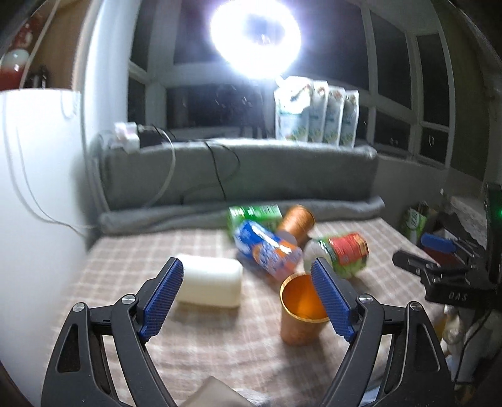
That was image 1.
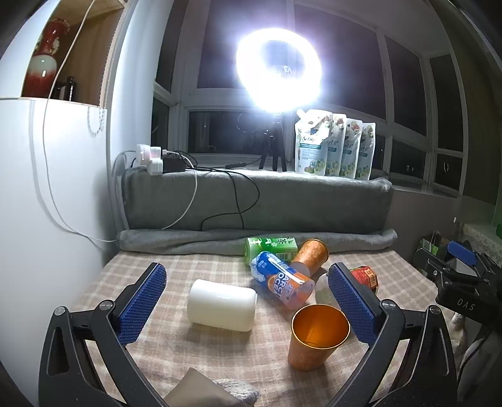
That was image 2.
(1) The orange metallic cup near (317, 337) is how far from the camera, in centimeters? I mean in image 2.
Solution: 22.0cm
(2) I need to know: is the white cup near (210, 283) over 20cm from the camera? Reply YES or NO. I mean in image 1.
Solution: YES
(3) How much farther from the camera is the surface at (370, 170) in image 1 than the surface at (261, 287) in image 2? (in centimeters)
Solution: 15.8cm
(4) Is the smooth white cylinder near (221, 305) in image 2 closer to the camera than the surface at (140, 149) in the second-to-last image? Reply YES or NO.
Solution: YES
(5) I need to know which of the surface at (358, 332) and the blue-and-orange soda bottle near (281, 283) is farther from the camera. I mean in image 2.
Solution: the blue-and-orange soda bottle near (281, 283)
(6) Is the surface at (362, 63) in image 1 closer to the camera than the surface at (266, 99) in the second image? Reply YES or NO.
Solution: NO
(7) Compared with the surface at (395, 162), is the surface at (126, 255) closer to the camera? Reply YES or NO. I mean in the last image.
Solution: YES
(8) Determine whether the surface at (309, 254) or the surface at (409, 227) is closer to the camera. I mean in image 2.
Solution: the surface at (309, 254)
